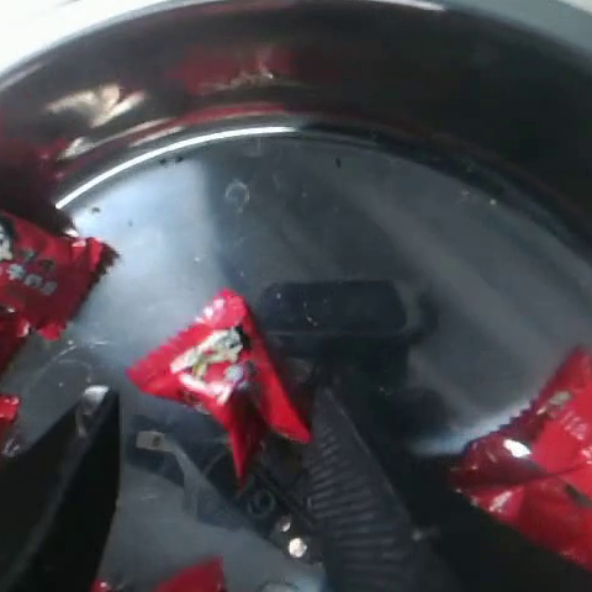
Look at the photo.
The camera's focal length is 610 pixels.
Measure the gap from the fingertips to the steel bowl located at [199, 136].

Close to 0.069 metres.

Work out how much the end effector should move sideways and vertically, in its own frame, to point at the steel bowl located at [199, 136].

The gripper should go 0.004 metres left and 0.051 metres up.

